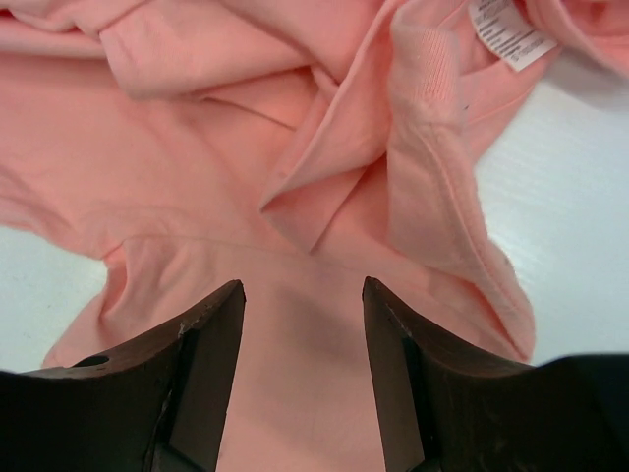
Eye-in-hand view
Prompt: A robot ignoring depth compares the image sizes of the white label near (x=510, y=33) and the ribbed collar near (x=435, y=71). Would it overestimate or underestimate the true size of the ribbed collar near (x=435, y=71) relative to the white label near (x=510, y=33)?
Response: overestimate

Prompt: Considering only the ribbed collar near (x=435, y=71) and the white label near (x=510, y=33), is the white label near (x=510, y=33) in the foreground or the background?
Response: the background

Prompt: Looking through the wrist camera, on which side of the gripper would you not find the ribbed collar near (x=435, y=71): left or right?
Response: left

